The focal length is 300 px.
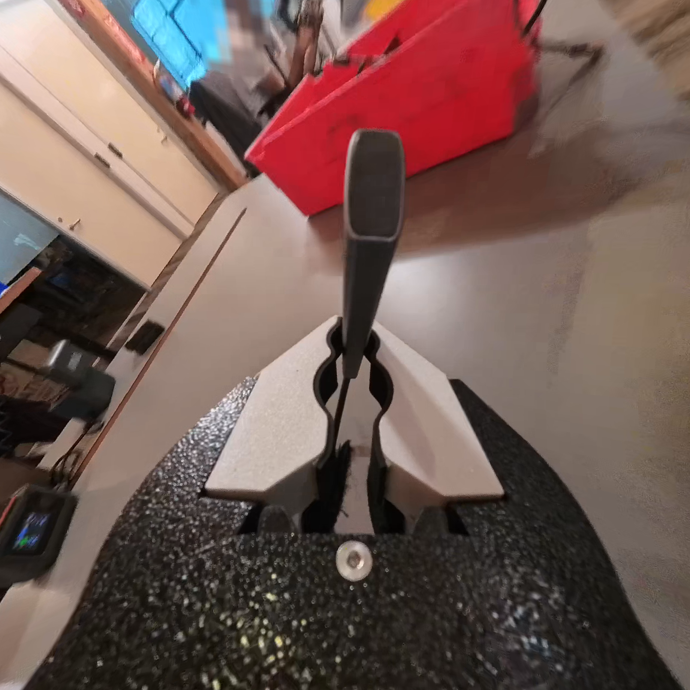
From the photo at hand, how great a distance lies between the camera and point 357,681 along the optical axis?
1.47 inches

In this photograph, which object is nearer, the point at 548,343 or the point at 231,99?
the point at 548,343

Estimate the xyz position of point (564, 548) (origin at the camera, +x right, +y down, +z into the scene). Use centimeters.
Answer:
(4.0, 3.7, 5.3)

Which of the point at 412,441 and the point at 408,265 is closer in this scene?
the point at 412,441

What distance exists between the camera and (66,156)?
334.2 cm

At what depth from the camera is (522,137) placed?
0.884 feet

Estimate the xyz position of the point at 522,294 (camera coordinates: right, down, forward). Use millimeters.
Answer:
(109, -31, 184)

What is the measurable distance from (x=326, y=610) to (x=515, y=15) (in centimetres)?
34.0

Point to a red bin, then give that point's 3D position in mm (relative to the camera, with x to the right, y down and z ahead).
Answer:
(419, 100), at (66, -215, 269)

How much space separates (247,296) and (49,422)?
187.1 centimetres

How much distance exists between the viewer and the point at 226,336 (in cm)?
36.9

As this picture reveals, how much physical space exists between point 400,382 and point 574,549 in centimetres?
5.3

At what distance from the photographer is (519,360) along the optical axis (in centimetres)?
16.2

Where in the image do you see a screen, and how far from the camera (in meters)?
[26,532], 0.287 meters

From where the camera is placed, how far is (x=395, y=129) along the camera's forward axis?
0.974 ft

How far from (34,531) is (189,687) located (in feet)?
1.309

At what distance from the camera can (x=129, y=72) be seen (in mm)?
2762

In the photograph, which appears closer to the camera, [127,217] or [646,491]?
[646,491]

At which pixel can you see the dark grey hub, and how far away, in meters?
(371,225), 0.050 meters

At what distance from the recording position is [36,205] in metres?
3.077
